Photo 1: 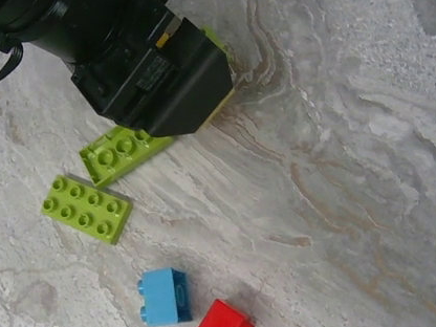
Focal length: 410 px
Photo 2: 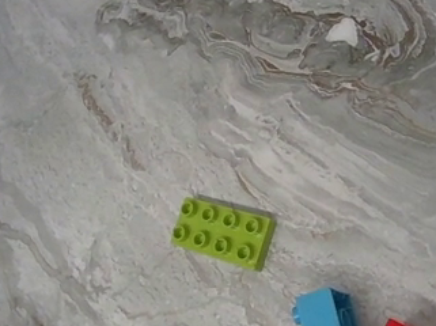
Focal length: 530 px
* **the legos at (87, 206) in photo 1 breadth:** 1.3 in
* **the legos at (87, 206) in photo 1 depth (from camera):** 11.4 in
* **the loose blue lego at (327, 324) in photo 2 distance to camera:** 10.0 in
